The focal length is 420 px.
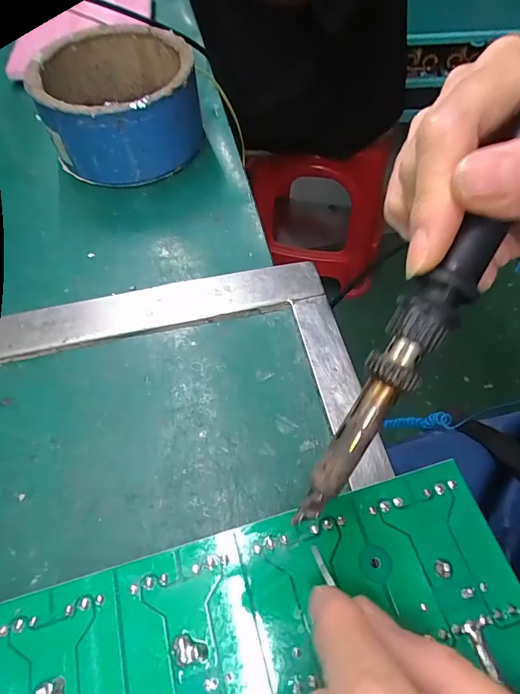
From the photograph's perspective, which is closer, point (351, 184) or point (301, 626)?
point (301, 626)

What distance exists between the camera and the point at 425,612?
14.3cm

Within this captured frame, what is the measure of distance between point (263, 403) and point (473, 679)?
0.515 feet

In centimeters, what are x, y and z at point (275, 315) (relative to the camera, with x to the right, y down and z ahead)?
(1.0, -2.0, 27.1)

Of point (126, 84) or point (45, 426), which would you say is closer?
point (45, 426)

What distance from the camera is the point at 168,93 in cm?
29.3

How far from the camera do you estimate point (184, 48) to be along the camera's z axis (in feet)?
1.056

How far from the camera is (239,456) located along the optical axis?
230mm

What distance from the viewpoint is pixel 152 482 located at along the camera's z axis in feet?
0.733

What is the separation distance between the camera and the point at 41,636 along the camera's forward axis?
14.4 centimetres

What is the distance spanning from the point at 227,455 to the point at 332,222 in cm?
120.5

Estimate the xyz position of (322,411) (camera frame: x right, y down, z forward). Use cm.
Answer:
(3.6, 3.7, 24.0)

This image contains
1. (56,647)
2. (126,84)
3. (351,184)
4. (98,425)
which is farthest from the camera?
(351,184)

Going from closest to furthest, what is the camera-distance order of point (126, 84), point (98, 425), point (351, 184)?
point (98, 425), point (126, 84), point (351, 184)

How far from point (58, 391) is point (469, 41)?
161.2 centimetres

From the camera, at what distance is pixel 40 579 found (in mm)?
202

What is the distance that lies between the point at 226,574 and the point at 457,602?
0.080 meters

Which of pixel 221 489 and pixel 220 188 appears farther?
pixel 220 188

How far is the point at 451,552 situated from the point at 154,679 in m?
0.111

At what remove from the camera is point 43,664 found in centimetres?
14.0

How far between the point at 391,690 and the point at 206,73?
1.473 feet

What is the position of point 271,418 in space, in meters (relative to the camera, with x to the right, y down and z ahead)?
(0.007, 0.041, 0.241)

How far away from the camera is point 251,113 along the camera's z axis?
915mm
